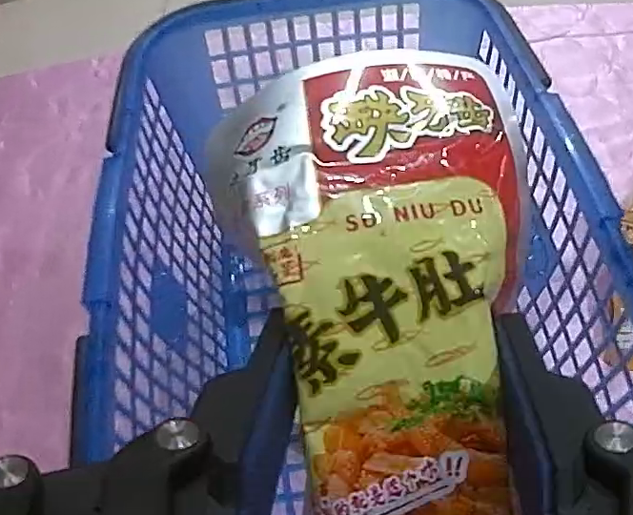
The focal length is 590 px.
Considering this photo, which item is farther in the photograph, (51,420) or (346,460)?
(51,420)

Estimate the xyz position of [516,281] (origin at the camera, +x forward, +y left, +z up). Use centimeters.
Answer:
(12.2, -4.3, -0.6)

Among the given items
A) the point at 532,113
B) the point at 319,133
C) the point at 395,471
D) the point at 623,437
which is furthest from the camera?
the point at 532,113

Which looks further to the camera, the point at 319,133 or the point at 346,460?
the point at 319,133

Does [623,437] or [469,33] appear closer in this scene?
[623,437]

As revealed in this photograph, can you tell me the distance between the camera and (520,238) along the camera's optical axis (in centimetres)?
12.4

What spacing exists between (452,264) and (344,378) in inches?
1.18

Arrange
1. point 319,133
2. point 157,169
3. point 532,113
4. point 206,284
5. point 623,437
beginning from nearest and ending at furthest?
point 623,437 → point 319,133 → point 532,113 → point 157,169 → point 206,284

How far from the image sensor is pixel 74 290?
33.1 centimetres

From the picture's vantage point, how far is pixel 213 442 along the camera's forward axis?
0.087m

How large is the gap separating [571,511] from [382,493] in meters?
0.038

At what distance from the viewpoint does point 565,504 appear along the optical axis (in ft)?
0.235

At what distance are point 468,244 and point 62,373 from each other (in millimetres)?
264

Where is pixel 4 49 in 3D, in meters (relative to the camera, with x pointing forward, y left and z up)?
(1.270, 0.815, 0.490)

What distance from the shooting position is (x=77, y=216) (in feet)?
1.191

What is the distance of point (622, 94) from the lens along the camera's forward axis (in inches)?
14.76

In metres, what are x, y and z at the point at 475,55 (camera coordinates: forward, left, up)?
(0.269, -0.078, 0.099)

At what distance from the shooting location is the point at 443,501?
0.322 feet

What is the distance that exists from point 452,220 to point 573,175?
0.103 meters

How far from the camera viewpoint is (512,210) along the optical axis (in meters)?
0.122

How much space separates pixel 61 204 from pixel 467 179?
0.325 meters

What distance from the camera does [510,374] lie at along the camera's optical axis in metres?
0.100

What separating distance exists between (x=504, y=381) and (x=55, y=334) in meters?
0.284
